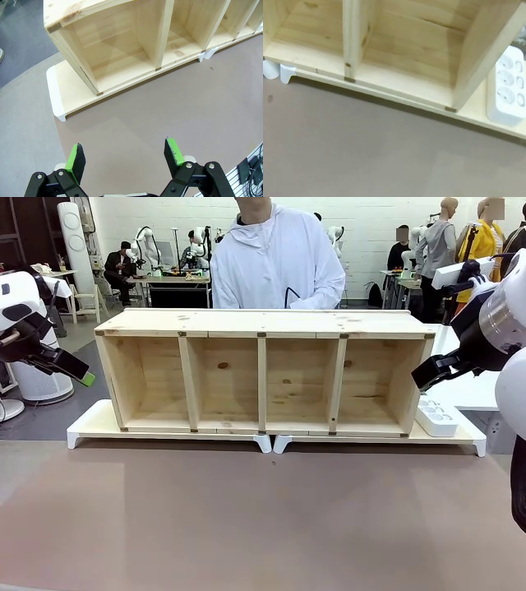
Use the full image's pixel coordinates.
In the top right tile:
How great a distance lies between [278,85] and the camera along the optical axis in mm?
538

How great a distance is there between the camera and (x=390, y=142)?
50.9cm

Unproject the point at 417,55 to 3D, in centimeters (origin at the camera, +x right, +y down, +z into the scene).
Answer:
(4.4, -8.4, 53.1)

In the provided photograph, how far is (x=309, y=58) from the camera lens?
1.625 ft

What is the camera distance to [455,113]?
49.9 centimetres

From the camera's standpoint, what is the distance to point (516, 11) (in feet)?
0.913

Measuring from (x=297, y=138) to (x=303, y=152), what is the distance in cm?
2.9

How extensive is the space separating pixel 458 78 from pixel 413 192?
0.222m

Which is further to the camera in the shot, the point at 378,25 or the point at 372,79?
the point at 378,25

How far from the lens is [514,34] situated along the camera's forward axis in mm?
307

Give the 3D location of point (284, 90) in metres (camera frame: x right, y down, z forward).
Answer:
(-0.222, -0.021, 0.533)

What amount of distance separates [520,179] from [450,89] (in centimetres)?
23.7

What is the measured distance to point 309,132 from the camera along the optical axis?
1.633 feet

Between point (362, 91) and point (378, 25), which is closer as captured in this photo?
point (362, 91)

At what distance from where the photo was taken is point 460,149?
52.1 centimetres

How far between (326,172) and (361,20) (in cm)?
26.2

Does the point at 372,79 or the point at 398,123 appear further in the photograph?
the point at 398,123
